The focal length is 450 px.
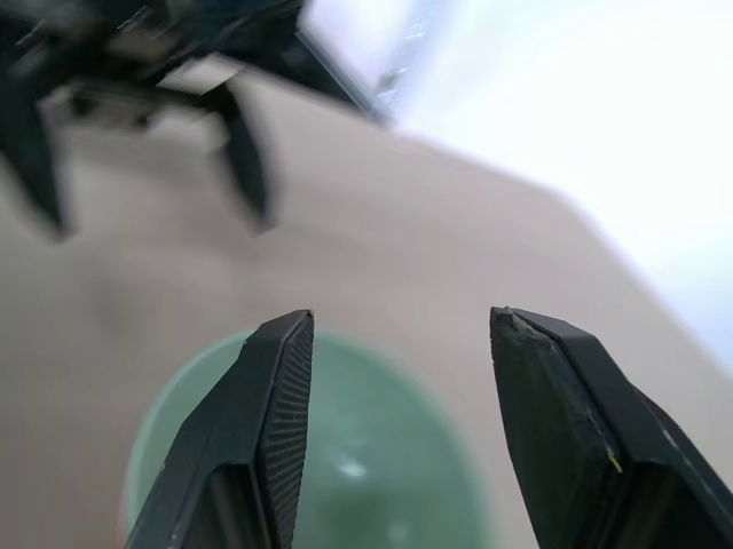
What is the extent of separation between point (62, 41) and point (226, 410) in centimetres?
16.1

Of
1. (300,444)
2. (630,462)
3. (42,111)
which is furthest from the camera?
(42,111)

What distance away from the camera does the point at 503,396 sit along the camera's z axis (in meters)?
0.092

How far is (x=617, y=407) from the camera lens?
62 millimetres

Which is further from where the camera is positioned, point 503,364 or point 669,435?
point 503,364

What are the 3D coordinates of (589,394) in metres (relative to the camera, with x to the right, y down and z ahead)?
(0.033, 0.017, 0.064)

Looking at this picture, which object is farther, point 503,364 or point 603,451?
point 503,364

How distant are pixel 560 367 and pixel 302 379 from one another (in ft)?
0.148

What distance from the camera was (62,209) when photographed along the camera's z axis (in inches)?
6.57

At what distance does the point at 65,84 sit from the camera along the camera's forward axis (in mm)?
166

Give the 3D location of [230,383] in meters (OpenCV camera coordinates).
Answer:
(-0.020, 0.017, 0.069)

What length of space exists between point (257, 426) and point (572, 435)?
1.73 inches

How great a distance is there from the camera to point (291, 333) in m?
0.083

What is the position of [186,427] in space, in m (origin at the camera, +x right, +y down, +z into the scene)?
(-0.025, 0.022, 0.064)

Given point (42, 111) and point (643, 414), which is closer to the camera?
point (643, 414)

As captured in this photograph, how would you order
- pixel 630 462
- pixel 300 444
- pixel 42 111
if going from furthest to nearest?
pixel 42 111 > pixel 300 444 > pixel 630 462

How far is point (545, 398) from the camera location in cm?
7.0

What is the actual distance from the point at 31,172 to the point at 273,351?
0.140 metres

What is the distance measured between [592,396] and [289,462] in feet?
0.154

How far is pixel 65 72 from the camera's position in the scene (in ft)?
0.535

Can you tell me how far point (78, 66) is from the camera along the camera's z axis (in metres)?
0.165

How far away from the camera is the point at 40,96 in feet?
0.511

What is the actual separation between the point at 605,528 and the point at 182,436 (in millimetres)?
59
